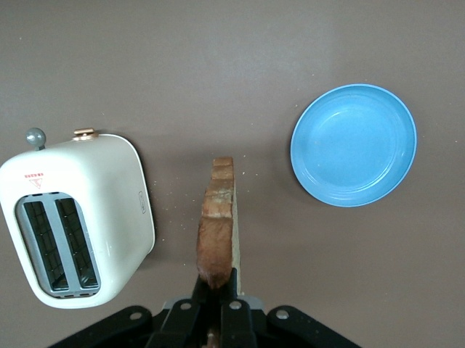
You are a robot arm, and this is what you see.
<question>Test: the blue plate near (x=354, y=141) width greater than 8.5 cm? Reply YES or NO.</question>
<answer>YES.</answer>
